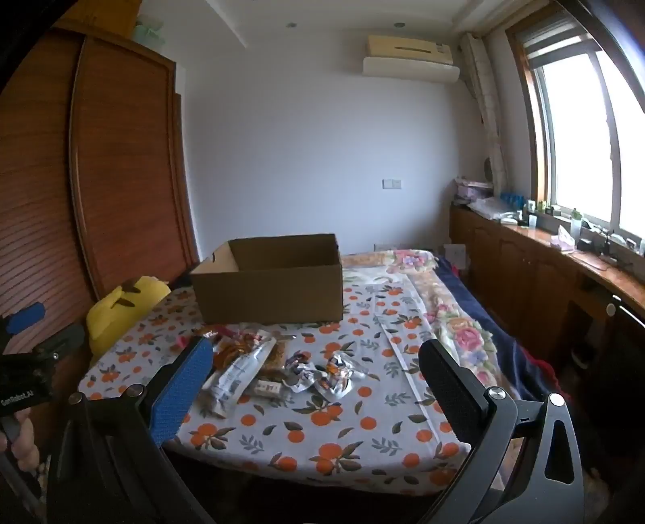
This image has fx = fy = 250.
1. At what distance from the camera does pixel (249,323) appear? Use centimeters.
50.2 centimetres
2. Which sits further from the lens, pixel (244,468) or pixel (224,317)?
pixel (224,317)
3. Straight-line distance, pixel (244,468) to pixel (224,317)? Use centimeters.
32.8 centimetres
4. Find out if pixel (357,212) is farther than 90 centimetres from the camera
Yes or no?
yes
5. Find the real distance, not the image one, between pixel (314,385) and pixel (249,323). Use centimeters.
22.4 centimetres
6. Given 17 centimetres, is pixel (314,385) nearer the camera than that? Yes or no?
no
